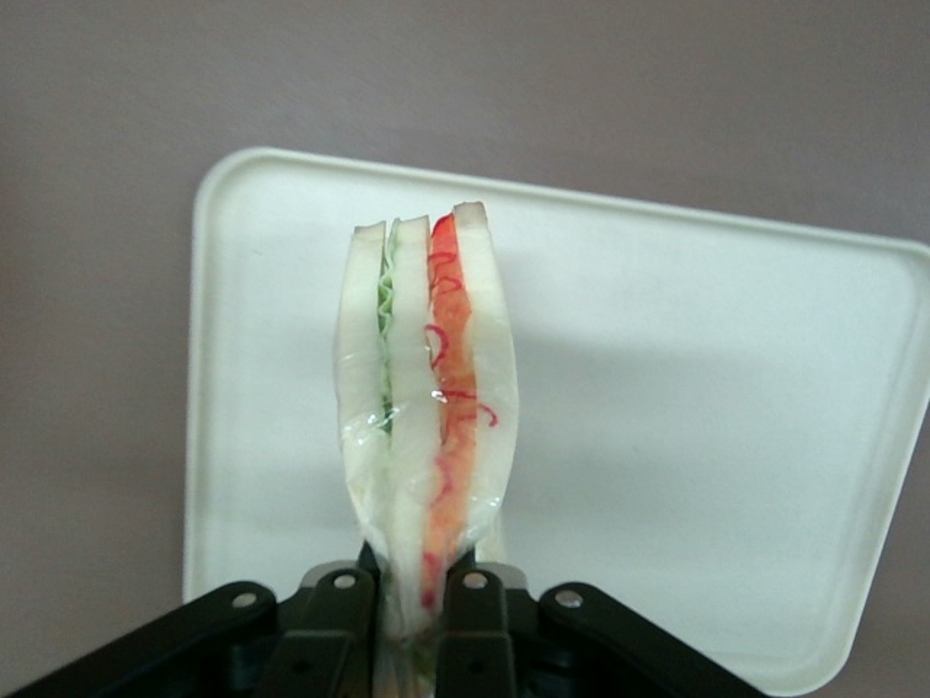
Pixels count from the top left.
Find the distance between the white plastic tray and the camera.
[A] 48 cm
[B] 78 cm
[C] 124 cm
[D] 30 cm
D
